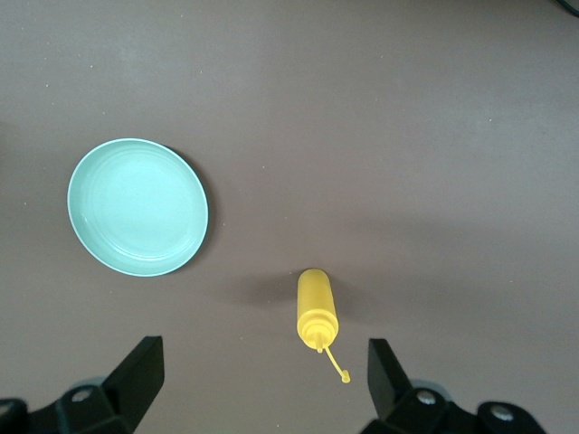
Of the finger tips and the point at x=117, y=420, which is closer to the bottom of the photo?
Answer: the point at x=117, y=420
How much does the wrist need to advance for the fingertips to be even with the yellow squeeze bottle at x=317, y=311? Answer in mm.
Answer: 229
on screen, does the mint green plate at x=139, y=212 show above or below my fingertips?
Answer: above
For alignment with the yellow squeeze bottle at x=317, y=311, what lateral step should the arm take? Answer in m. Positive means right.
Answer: +0.042
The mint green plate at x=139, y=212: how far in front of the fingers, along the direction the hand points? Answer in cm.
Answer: 35.3
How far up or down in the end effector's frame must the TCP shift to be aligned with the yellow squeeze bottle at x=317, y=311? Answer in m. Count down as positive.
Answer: +0.074
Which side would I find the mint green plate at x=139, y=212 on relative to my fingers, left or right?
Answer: left
